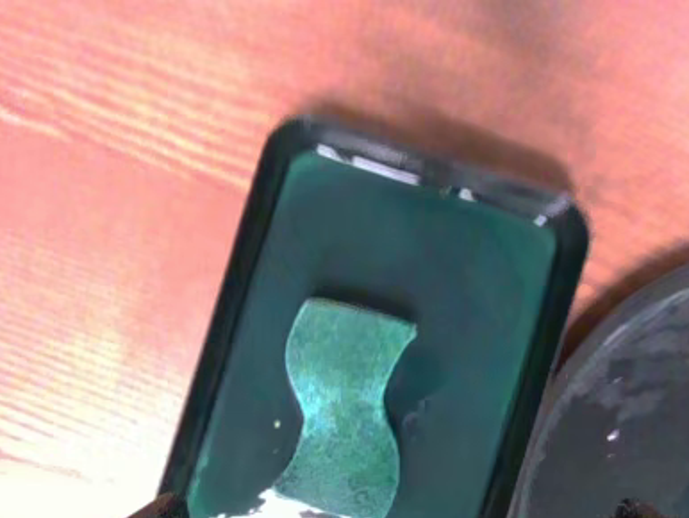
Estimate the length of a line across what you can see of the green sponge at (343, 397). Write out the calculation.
Actual span ≈ 11.9 cm
Opposite edges: (331, 513), (354, 307)
Apparent span = √((354 − 331)² + (513 − 307)²) = 207 px
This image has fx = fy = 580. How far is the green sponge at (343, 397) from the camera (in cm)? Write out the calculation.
Distance = focal length × actual span ÷ apparent span = 580 × 11.9 ÷ 207 = 33.3 cm
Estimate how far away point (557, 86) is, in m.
0.364
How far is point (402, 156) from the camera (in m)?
0.341
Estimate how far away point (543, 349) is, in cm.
34.9
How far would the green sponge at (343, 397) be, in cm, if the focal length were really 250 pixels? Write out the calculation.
Distance = focal length × actual span ÷ apparent span = 250 × 11.9 ÷ 207 = 14.4 cm
